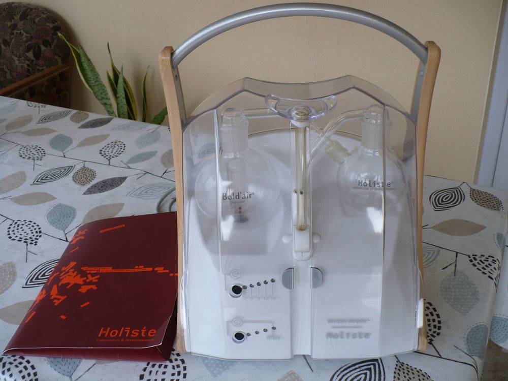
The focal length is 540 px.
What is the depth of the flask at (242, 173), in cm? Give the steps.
Edges: (237, 108), (237, 223)
Real size ≈ 13.9 cm
Size in pixels = 223 - 108 = 115 px
Depth = focal length × real size / size in pixels = 540 × 13.9 / 115 = 65.3 cm
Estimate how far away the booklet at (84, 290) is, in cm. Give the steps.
Edges: (7, 344), (173, 343)
Real size ≈ 25.4 cm
Size in pixels = √((173 - 7)² + (344 - 343)²) = 166 px
Depth = focal length × real size / size in pixels = 540 × 25.4 / 166 = 82.6 cm
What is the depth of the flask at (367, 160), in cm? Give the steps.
Edges: (363, 114), (382, 210)
Real size ≈ 11.6 cm
Size in pixels = √((382 - 363)² + (210 - 114)²) = 98 px
Depth = focal length × real size / size in pixels = 540 × 11.6 / 98 = 63.9 cm
